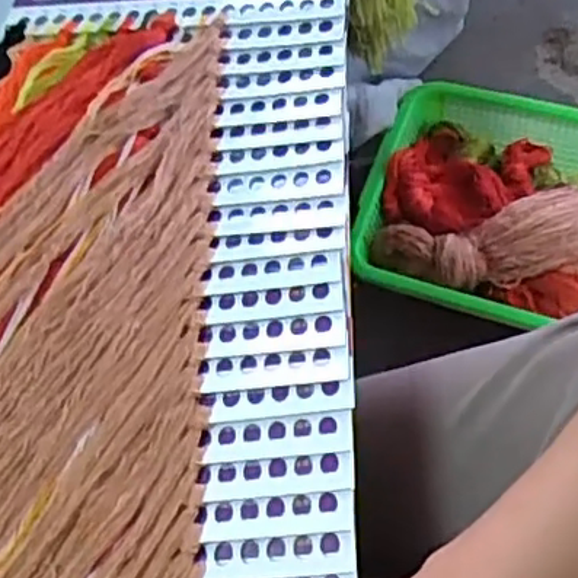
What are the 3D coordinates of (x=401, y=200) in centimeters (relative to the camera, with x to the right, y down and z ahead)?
(14.7, -11.6, 108.1)

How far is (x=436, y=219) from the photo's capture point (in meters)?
1.073

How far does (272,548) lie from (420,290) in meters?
0.647

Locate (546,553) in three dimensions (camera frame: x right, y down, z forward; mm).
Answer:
(102, 105, 318)

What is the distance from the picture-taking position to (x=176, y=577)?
40.2cm

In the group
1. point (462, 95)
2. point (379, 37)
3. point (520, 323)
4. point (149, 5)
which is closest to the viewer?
point (149, 5)

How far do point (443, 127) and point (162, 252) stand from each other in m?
0.743

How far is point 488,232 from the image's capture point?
1022 mm

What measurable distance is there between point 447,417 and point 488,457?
0.130ft

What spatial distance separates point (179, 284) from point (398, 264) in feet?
1.913

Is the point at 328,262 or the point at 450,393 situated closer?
the point at 328,262

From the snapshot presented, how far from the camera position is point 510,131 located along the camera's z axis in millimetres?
1115

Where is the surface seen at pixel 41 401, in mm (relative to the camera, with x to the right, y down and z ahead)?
(-129, 59, 437)

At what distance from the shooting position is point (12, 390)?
43.5 centimetres

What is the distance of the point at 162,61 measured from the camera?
0.538m

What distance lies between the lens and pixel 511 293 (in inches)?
39.15

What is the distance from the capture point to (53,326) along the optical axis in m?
0.452

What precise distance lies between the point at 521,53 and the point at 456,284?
0.524 metres

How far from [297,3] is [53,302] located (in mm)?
257

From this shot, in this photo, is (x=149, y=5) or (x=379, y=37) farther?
(x=379, y=37)

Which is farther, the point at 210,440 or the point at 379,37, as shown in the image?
the point at 379,37

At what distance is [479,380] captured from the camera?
533 millimetres

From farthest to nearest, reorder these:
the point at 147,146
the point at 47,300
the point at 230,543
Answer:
1. the point at 147,146
2. the point at 47,300
3. the point at 230,543
